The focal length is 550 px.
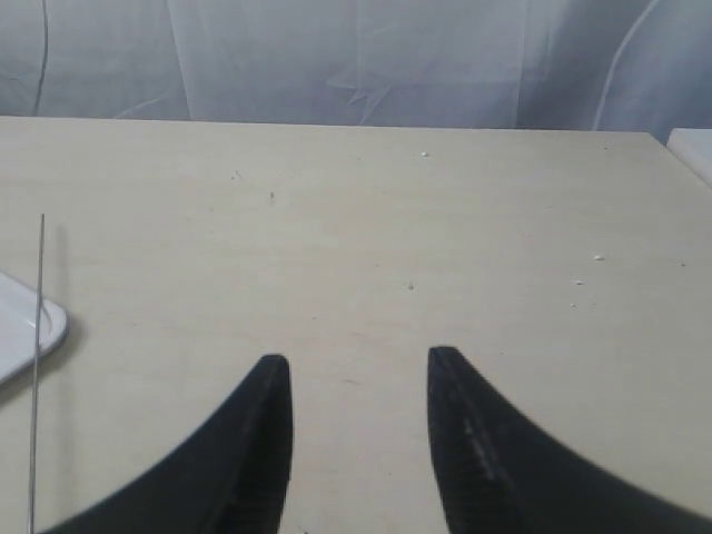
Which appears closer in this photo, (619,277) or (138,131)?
(619,277)

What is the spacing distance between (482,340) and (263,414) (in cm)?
29.4

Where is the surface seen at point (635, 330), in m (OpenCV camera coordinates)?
(0.191, 0.059, 0.376)

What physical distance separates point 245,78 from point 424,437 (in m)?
0.562

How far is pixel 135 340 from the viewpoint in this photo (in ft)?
1.186

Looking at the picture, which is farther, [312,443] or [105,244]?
[105,244]

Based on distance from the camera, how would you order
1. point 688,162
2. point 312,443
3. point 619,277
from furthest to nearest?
1. point 688,162
2. point 619,277
3. point 312,443

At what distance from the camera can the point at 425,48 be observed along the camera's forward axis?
0.688m

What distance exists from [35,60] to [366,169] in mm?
521

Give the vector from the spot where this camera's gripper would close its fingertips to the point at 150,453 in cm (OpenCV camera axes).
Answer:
(-11.0, 7.8, 17.4)

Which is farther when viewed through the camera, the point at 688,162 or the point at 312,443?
the point at 688,162

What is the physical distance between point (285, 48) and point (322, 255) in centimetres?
36.7

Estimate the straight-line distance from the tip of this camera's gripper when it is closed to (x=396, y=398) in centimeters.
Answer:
21.5

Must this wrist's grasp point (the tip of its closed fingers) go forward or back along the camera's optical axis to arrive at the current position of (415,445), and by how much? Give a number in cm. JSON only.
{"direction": "forward", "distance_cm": 17.9}

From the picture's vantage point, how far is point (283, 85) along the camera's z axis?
723 mm

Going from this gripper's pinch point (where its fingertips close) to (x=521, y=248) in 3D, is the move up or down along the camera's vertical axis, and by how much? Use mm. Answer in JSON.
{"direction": "up", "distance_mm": 29}

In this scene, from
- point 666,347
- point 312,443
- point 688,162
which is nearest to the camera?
point 312,443

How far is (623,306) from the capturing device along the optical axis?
15.58 inches

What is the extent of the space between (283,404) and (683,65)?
0.785 metres

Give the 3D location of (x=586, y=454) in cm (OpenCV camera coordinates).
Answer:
(12.5, 11.3, 29.7)

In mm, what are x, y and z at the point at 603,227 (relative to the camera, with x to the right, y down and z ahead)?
(216, -14, 480)

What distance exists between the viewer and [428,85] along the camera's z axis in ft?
2.346

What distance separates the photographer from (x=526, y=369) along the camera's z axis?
345 millimetres

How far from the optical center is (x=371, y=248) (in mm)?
448

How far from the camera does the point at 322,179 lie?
545mm

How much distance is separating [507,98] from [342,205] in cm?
34.8

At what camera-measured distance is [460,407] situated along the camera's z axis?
0.291ft
